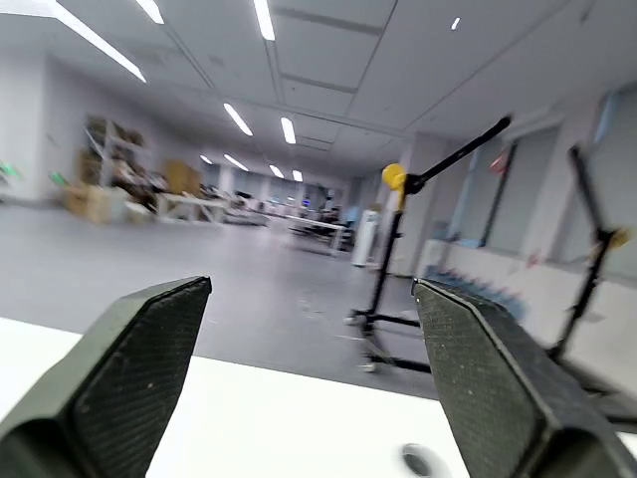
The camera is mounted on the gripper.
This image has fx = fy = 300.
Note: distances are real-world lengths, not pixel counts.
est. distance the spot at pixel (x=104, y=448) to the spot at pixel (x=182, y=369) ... 2.5 cm
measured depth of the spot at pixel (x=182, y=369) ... 8.9 cm
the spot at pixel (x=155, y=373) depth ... 7.6 cm
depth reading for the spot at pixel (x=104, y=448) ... 6.8 cm
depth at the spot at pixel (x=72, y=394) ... 6.4 cm
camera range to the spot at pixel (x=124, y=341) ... 6.9 cm
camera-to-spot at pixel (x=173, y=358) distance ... 8.3 cm
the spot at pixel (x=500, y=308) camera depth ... 7.7 cm
